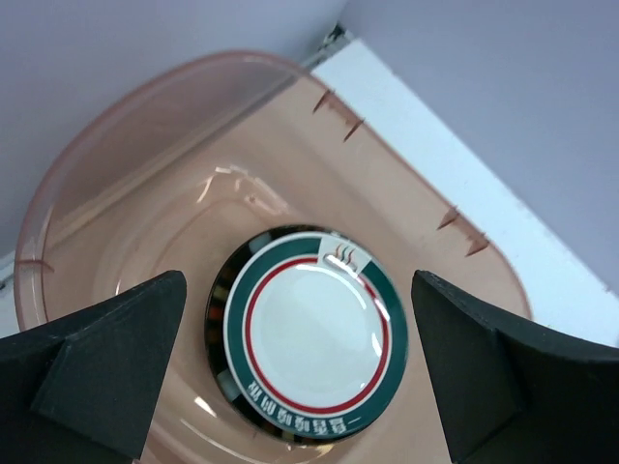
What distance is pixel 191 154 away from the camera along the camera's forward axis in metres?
0.456

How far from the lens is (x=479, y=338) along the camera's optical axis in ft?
0.299

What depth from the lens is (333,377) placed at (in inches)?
14.47

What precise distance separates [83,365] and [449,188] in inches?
23.86

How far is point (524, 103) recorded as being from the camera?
58.0 cm

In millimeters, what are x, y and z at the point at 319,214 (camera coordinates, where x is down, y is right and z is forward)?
(-30, 10, 495)

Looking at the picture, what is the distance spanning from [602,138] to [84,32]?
654 mm

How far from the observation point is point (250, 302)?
364mm

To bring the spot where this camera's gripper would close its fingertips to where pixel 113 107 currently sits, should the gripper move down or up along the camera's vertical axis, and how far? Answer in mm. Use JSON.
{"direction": "up", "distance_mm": 111}

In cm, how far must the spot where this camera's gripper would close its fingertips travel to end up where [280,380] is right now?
23.1

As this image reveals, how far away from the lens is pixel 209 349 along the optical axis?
1.105 feet

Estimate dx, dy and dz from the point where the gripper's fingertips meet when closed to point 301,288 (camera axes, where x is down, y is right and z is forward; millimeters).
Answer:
(37, -5, 246)

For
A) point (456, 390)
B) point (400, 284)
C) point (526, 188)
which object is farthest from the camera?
point (526, 188)

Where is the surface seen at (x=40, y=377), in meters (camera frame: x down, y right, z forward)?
(0.027, -0.052, 0.071)

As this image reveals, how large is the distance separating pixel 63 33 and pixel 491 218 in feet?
2.000

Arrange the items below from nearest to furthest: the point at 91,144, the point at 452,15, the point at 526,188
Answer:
1. the point at 91,144
2. the point at 452,15
3. the point at 526,188

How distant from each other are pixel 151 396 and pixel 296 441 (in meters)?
0.251

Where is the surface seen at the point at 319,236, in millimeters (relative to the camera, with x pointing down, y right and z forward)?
(-1, 8, 412)

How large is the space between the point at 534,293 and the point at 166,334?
2.049 ft

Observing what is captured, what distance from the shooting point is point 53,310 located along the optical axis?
1.123ft

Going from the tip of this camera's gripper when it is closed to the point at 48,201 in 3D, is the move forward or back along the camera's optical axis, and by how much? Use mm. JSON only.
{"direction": "forward", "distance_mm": 92}

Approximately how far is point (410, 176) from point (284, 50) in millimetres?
316

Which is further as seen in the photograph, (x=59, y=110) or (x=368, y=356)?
(x=368, y=356)

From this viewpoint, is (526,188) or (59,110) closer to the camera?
(59,110)

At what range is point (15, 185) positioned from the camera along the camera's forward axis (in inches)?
12.44

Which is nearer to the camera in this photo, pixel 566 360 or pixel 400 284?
pixel 566 360

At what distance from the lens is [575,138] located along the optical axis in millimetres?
570
